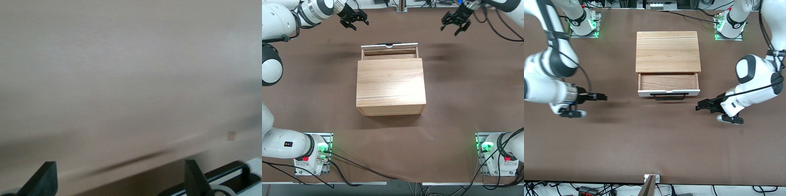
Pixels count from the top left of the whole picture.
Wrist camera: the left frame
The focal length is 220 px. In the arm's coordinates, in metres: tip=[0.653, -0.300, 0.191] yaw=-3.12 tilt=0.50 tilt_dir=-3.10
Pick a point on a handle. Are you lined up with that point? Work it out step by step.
Handle: pixel (223, 175)
Going straight down, the gripper lands at: (68, 115)
Gap right in the image ~ 0.208 m
Gap up in the image ~ -0.100 m
Image right, in the arm's axes = (cos(yaw), sin(yaw)) = (cos(-3.12), sin(-3.12)) = (-1.000, -0.022)
Image up, in the arm's axes = (-sin(yaw), cos(yaw)) = (0.022, -1.000)
Move = gap right * image right + gap up * image up = 0.208 * (-1.000, -0.022) + (-0.100) * (0.022, -1.000) = (-0.210, 0.095) m
Goal = tip + move = (0.653, -0.300) + (-0.210, 0.095) = (0.443, -0.205) m
Length of the move = sqrt((-0.210)**2 + 0.095**2) = 0.230 m
Lined up (within 0.02 m)? 0.230 >= 0.02, so no
